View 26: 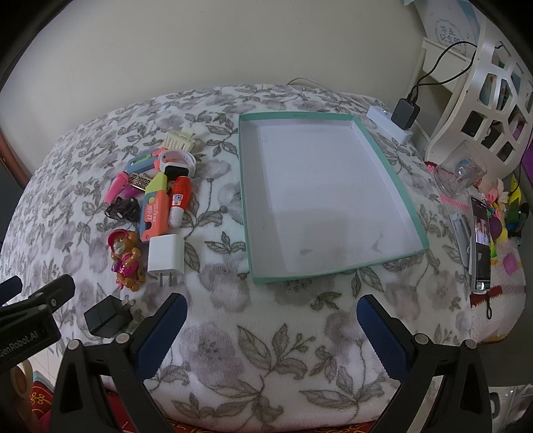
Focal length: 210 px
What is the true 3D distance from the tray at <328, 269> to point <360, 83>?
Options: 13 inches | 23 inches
23 inches

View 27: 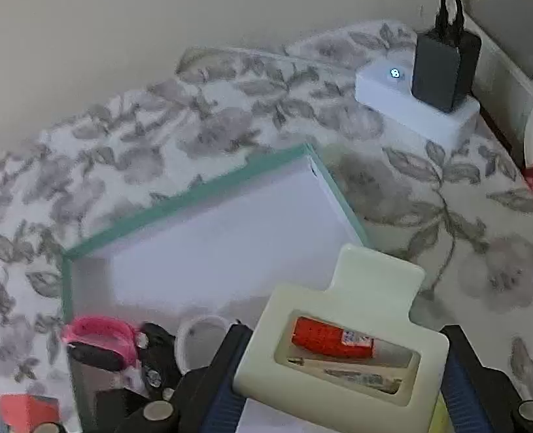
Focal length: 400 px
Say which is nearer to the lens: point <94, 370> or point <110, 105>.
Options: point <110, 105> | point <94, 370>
point <94, 370>

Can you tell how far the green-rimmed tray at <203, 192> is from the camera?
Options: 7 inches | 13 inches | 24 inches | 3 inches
13 inches

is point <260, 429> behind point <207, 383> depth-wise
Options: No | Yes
Yes

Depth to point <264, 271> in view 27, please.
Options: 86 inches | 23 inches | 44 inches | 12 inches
12 inches

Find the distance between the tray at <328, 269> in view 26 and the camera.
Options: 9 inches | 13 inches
9 inches

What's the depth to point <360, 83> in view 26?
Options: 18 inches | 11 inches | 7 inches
18 inches

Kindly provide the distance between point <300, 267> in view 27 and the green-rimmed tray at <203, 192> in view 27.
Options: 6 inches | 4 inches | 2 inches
4 inches

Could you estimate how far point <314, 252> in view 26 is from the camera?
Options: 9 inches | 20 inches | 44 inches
9 inches

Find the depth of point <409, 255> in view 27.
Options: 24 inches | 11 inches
11 inches

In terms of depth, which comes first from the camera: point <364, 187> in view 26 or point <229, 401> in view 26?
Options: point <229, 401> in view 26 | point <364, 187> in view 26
point <229, 401> in view 26

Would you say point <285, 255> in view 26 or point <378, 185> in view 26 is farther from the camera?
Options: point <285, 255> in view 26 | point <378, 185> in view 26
point <378, 185> in view 26

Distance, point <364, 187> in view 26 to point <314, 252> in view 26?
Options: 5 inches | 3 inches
5 inches

